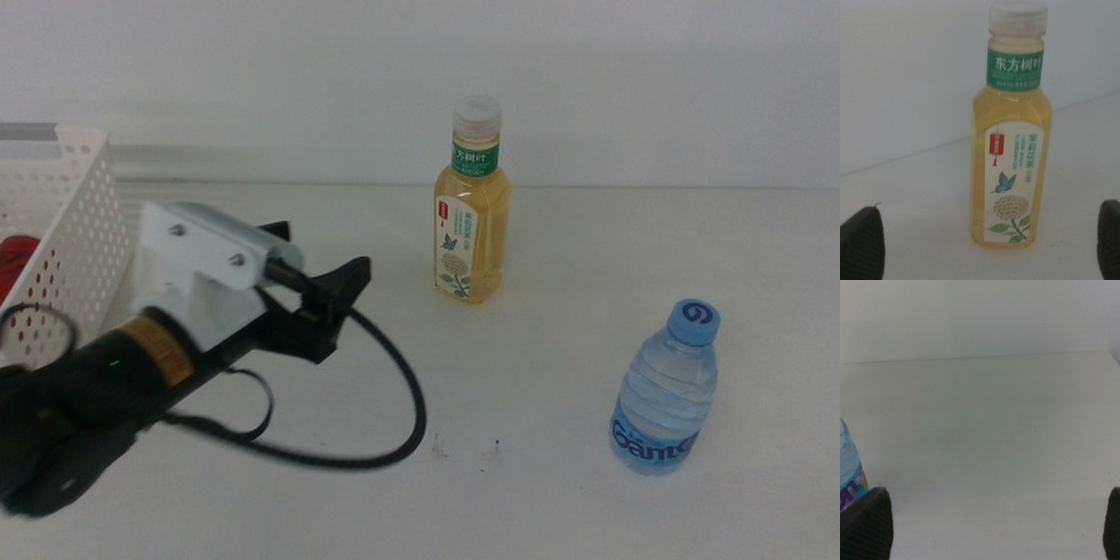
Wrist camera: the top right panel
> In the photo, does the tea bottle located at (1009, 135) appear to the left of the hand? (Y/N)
N
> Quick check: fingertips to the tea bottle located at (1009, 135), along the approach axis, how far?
5.5 in ahead.
